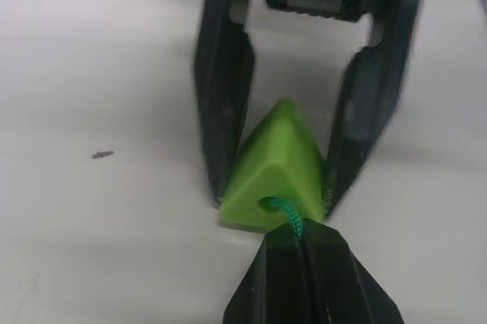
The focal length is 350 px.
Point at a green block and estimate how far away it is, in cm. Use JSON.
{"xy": [278, 160], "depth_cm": 9.5}
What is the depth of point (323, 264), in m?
0.070
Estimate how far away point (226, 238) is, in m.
0.109
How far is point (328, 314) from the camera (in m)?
0.061
